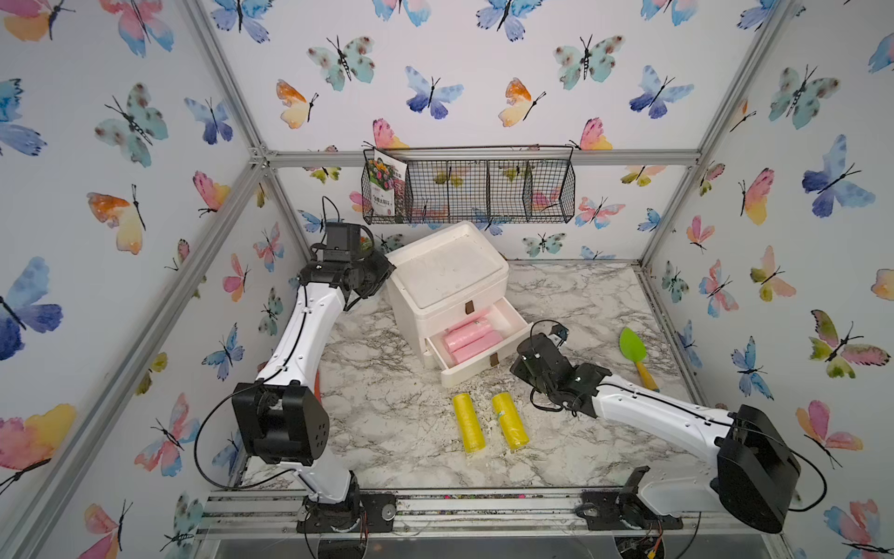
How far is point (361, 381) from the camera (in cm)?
95.3
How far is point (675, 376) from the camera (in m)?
0.964
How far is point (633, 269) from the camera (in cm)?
121.5
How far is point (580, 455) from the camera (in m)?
0.831
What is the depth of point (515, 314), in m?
0.914
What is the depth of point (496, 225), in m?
1.156
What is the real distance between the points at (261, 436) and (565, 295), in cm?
93.0
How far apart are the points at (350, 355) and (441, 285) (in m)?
0.367
